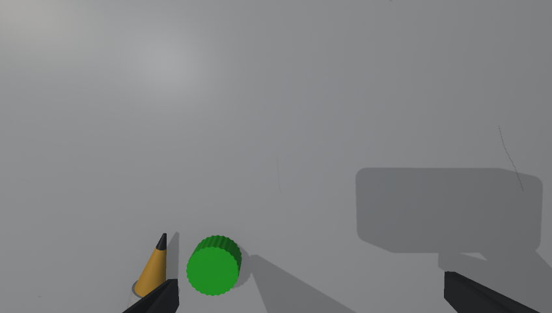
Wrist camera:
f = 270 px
1. what depth is the cap seen at (214, 265) at
Measure in millimetres.
Somewhere near 131 millimeters.
2. how far apart point (105, 223) and the cap seen at (214, 265)
Measure in millimetres.
Estimated: 63 millimeters.
3. What's the depth to point (81, 240)? Measure in millimetres.
141 millimeters.
4. Depth of point (105, 223) from the viewer? Measure in millimetres.
I'd say 140 millimeters.
5. Using depth, how far is point (41, 287) from point (543, 27)? Measure in millimetres.
Just about 291 millimeters.
6. Point (230, 68): more than 50 millimeters from the lens or not?
yes
7. What distance is point (220, 282) from the camera at? Measure in millimetres.
It's roughly 132 millimeters from the lens.
